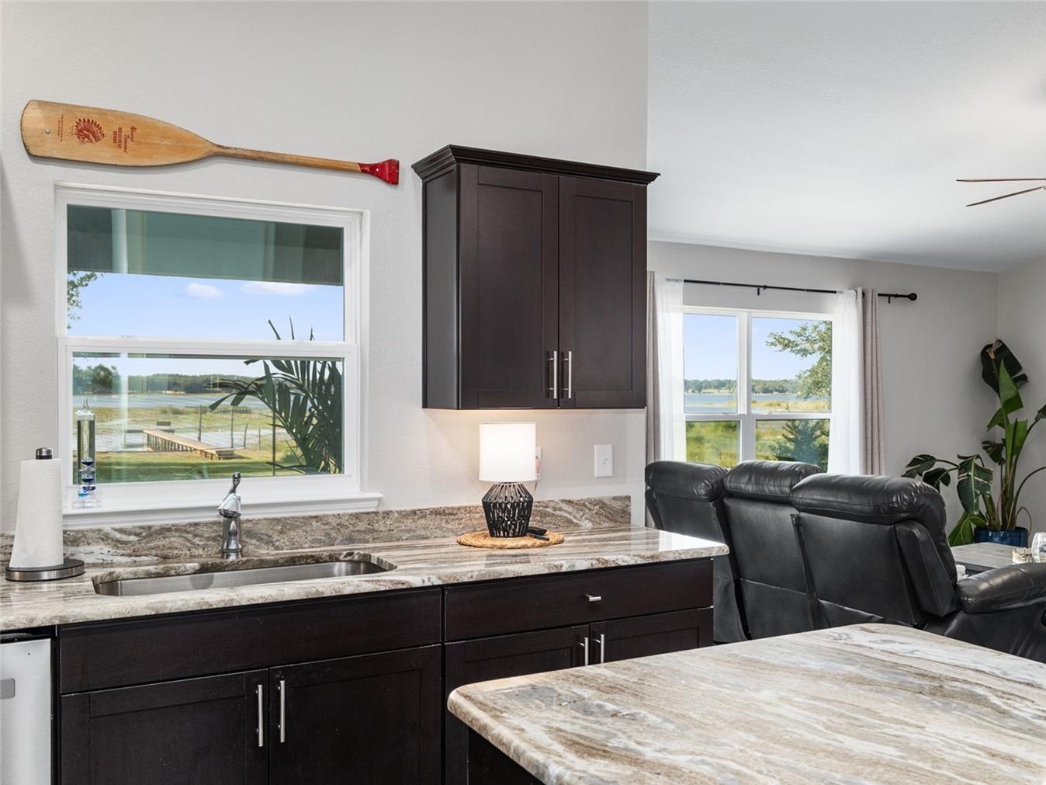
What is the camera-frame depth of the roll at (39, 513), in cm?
259.1
